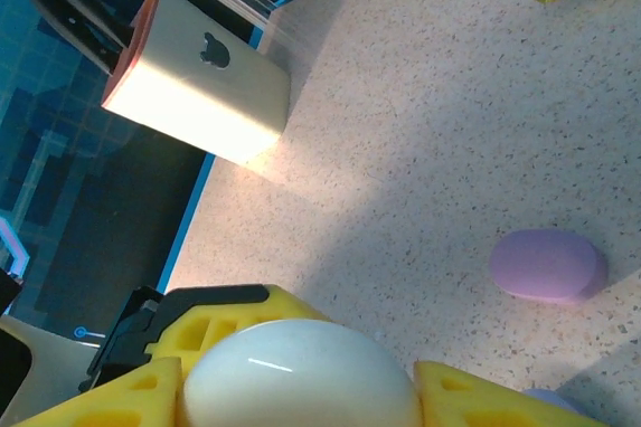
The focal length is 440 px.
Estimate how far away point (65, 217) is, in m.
0.685
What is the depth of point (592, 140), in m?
0.269
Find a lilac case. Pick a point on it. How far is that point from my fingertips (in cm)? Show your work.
Where the fingertips would meet: pixel (303, 388), depth ≈ 9.3 cm
Lilac case: pixel (539, 265), depth ≈ 24.5 cm
Ahead = object depth − fingertip depth = 24.5 − 9.3 = 15.2 cm
Right of the fingertips ≈ 13.5 cm
Down from the fingertips ≈ -1.2 cm
Distance = √(ahead² + right² + down²) = √(15.2² + 13.5² + (-1.2)²) = 20.4 cm
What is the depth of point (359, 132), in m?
0.454
